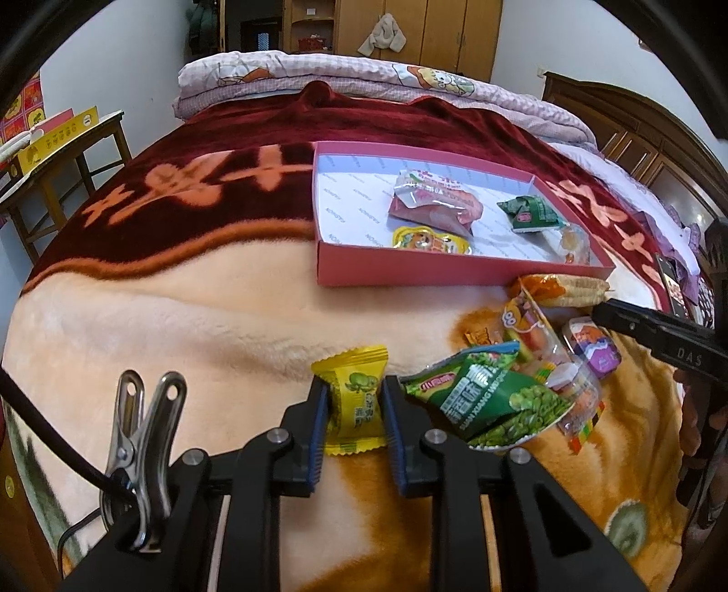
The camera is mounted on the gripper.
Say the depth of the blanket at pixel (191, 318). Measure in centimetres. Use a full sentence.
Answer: The camera is separated from the blanket at pixel (191, 318) by 14.2 cm.
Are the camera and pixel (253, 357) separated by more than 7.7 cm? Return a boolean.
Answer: true
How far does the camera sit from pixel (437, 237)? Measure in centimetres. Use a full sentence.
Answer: From the viewpoint of this photo, pixel (437, 237) is 17.4 cm away.
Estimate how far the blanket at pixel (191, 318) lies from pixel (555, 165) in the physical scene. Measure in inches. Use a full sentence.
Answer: The Euclidean distance from pixel (555, 165) to the blanket at pixel (191, 318) measures 30.1 in.
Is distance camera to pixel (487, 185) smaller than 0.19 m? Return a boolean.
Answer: false
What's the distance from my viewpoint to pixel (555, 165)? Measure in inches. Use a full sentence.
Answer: Pixel (555, 165) appears at a camera distance of 18.7 in.
